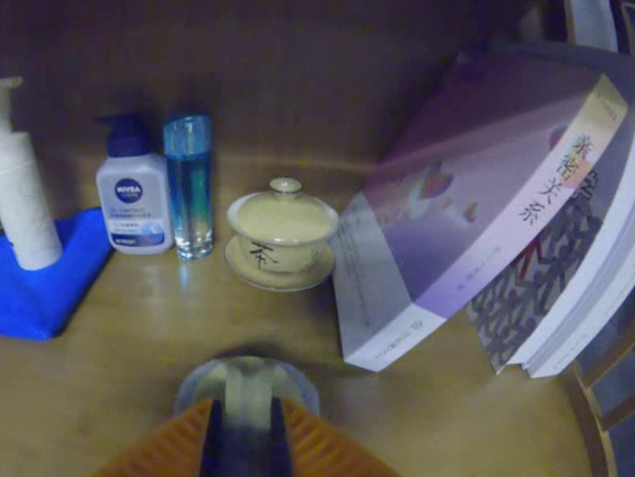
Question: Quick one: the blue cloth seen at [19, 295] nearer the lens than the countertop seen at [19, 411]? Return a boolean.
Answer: false

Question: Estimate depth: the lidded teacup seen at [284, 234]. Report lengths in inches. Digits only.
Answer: 9.4

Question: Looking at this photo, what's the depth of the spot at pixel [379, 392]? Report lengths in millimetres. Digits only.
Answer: 199

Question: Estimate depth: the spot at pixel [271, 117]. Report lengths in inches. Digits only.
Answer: 10.4

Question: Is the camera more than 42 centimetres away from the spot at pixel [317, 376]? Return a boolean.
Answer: false

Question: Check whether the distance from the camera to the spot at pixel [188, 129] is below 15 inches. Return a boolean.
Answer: true

